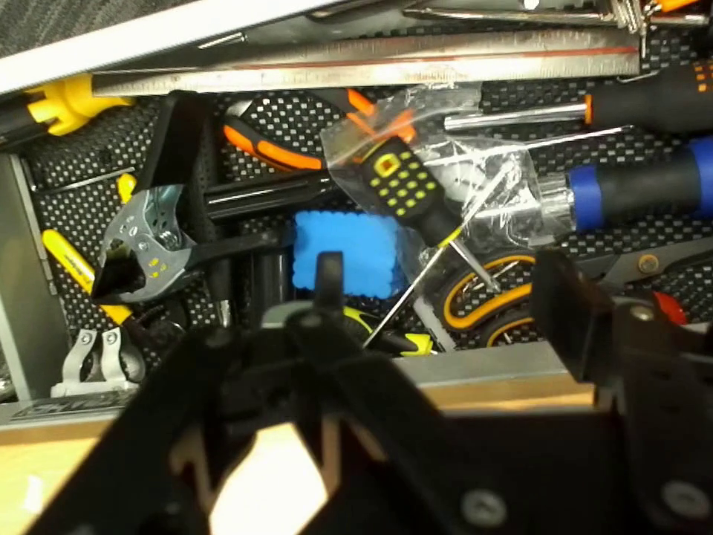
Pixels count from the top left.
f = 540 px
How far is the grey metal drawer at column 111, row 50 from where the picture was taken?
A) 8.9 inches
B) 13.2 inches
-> B)
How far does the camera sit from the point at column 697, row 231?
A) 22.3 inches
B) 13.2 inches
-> B)
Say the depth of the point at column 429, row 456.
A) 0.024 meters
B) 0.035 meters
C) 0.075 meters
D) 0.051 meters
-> C)
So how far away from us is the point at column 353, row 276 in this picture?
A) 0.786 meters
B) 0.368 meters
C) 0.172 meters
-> B)
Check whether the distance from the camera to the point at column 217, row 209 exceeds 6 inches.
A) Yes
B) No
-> A)
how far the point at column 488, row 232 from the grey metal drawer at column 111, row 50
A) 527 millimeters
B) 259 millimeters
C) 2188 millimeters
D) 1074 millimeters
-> B)
